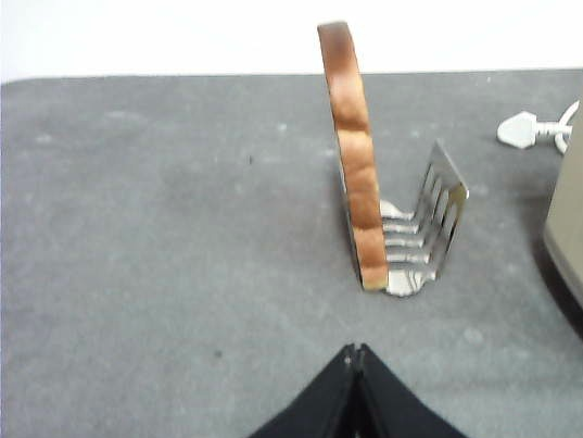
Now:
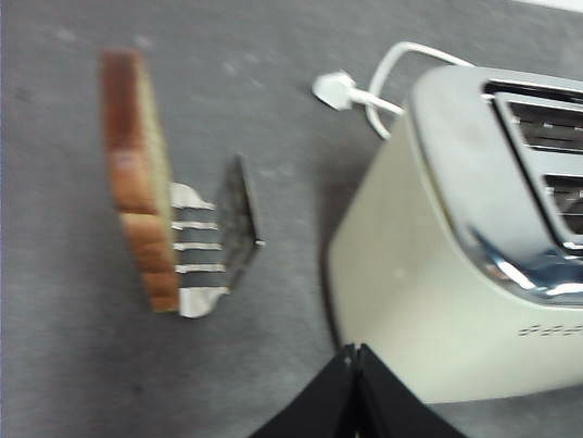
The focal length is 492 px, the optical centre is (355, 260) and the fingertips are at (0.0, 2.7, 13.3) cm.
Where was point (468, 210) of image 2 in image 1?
out of view
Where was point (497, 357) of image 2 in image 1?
out of view
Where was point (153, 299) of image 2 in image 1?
[363, 271]
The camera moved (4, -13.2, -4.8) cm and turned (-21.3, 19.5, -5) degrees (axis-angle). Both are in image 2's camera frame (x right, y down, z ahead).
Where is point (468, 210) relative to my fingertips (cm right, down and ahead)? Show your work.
In image 1: out of view, so can't triangulate
Depth ≈ 21.7 cm
Right of the camera = (x - centre x) * depth / focal length = (468 - 355) * 21.7 / 492 = 5.0 cm
Down from the camera = (y - centre y) * depth / focal length = (210 - 260) * 21.7 / 492 = -2.2 cm
From the fingertips = (right, down, depth) - fingertips = (5.0, -2.2, 21.7) - (0.0, 2.7, 13.3) = (5.0, -4.9, 8.4) cm
Is that point where the fingertips would close? no
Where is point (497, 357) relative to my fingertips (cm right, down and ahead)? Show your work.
In image 1: out of view, so can't triangulate
Depth ≈ 26.7 cm
Right of the camera = (x - centre x) * depth / focal length = (497 - 355) * 26.7 / 492 = 7.7 cm
Down from the camera = (y - centre y) * depth / focal length = (357 - 260) * 26.7 / 492 = 5.3 cm
From the fingertips = (right, down, depth) - fingertips = (7.7, 5.3, 26.7) - (0.0, 2.7, 13.3) = (7.7, 2.6, 13.4) cm
Is that point where the fingertips would close? no
